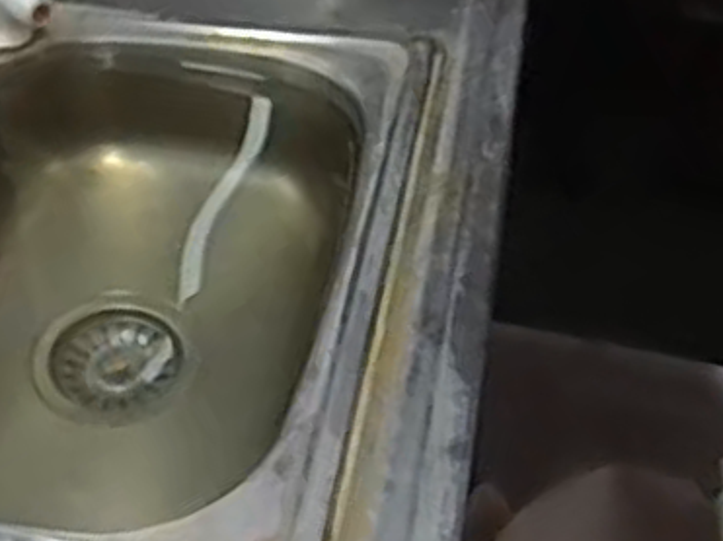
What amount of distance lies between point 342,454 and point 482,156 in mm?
244

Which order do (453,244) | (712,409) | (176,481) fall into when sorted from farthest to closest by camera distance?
(712,409), (176,481), (453,244)

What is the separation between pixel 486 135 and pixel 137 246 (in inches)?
9.46

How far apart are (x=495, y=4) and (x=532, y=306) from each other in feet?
3.434

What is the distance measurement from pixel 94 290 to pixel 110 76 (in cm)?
15.1

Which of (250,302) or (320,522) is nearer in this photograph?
(320,522)

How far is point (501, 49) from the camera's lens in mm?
862

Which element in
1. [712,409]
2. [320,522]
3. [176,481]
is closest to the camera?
[320,522]

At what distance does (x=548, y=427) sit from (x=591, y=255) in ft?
2.113

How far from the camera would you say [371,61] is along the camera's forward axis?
857mm

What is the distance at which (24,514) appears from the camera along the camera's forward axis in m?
0.733

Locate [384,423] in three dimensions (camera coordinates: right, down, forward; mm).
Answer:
(11, 75, 615)

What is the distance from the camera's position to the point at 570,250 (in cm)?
189.1

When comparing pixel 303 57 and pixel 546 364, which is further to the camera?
pixel 546 364

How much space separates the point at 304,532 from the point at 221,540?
3.8 centimetres

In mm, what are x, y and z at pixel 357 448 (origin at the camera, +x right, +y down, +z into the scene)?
(-2, 86, 603)

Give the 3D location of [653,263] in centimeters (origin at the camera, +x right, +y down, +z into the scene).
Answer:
(42.3, -1.1, 186.4)

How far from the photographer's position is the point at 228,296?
2.742 feet

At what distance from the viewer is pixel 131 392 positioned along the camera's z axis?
79.3 centimetres

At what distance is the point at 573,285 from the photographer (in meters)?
1.911

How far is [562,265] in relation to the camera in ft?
6.237

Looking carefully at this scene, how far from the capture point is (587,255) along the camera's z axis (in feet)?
6.205

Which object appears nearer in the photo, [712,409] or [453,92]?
[453,92]
